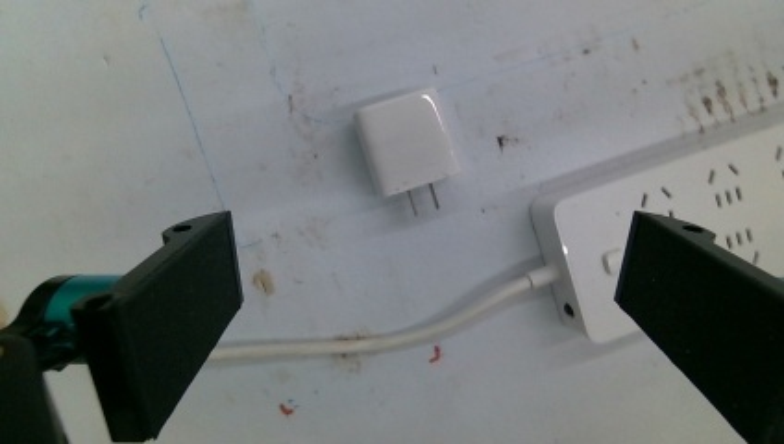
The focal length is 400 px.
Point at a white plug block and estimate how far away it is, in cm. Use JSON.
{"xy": [402, 128], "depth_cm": 21.0}
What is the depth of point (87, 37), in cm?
21.8
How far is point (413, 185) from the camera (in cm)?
21.1
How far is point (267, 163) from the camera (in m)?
0.231
